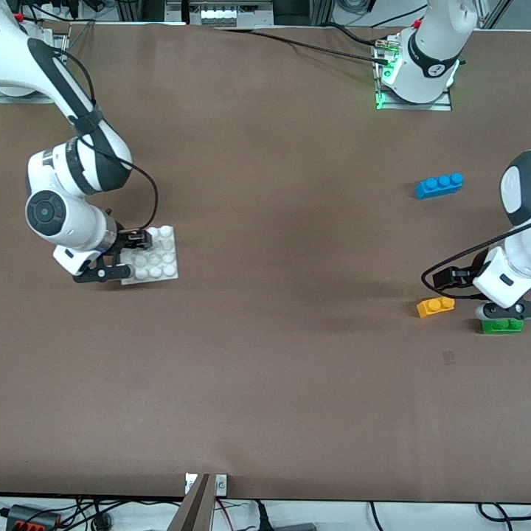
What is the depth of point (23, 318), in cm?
107.7
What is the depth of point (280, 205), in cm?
116.9
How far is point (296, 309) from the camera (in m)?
1.09
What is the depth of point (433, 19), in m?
1.05
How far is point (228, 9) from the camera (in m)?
2.22
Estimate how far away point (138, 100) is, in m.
1.26
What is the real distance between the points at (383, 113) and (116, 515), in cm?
113.1
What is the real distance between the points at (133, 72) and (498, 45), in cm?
100.7
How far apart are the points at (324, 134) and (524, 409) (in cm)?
77.3
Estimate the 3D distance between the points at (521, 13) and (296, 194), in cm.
207.3
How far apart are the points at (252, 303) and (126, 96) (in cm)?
64.8
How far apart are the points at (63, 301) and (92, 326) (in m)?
0.09
